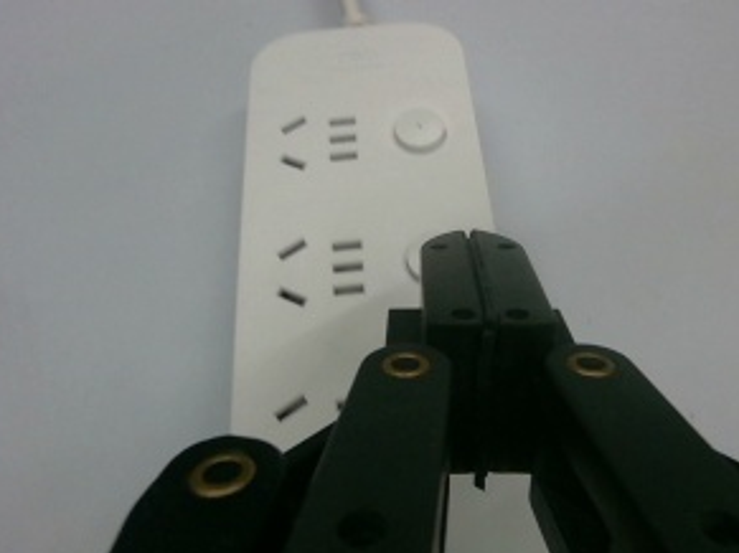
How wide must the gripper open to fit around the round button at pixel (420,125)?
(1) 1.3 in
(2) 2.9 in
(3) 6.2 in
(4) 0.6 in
4

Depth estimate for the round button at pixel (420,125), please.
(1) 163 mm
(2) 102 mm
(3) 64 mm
1

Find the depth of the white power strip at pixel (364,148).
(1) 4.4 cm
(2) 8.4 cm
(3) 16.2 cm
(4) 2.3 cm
3

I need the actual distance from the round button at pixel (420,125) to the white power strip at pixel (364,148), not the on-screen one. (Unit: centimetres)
1.8 cm.

